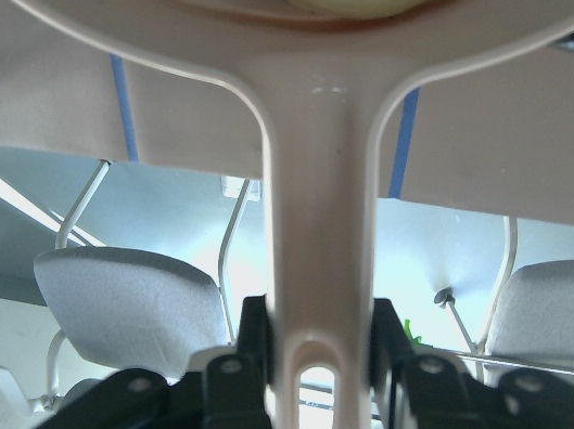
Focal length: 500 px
Judging by eye, the spot at column 374, row 411 is 0.149 meters from the camera.
Straight-line distance, the spot at column 408, row 424 to the spot at column 200, row 414: 0.042 meters.
Measured point to point, the spot at column 368, row 211 and the spot at column 520, row 301 are 1.012 meters apart.
The spot at column 520, row 301 appears at a camera distance of 1.023 meters.
The distance separating the spot at column 374, row 411 and the spot at column 566, row 170 is roughly 0.353 meters.
From the camera's viewpoint, the closer of the spot at column 198, row 169 and the spot at column 408, row 424 is the spot at column 408, row 424.
